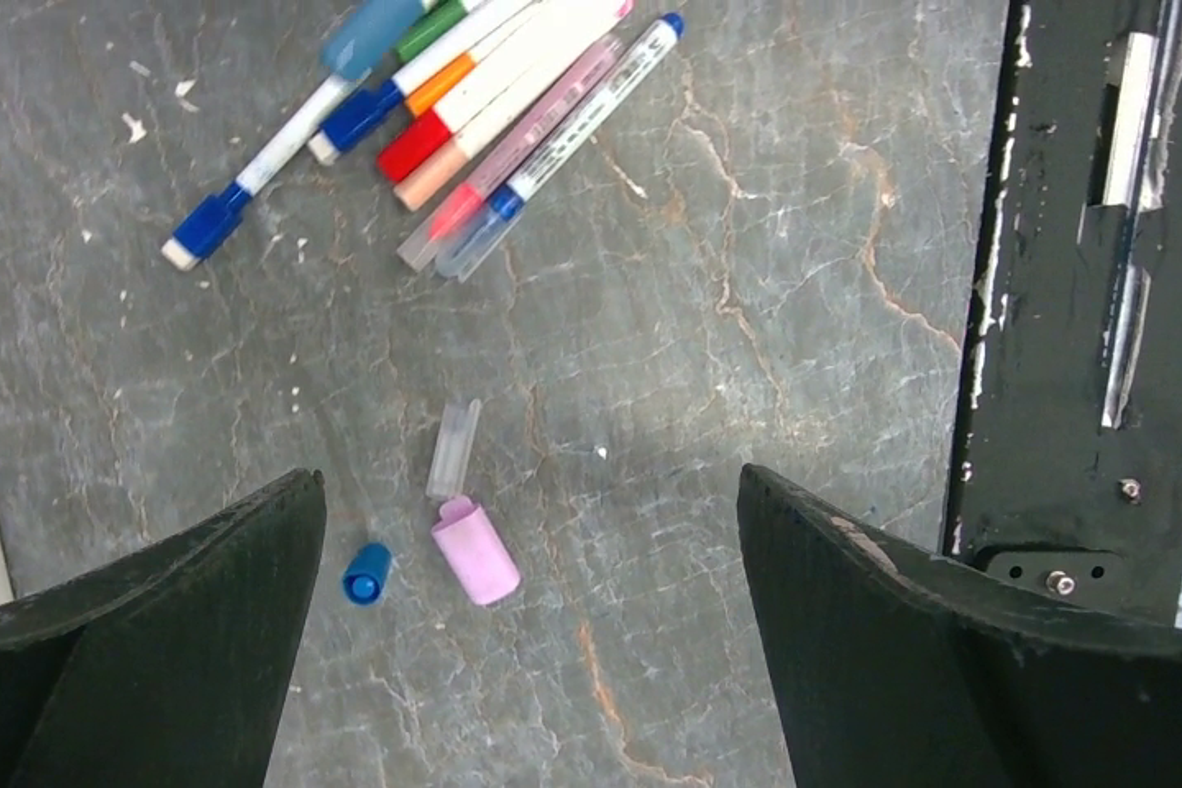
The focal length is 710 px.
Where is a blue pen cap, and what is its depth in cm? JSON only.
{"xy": [350, 45], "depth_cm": 19.0}
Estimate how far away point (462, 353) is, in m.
0.298
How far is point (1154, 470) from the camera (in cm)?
32.4
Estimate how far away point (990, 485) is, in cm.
32.3
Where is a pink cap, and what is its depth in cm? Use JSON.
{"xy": [467, 537], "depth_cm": 29.3}
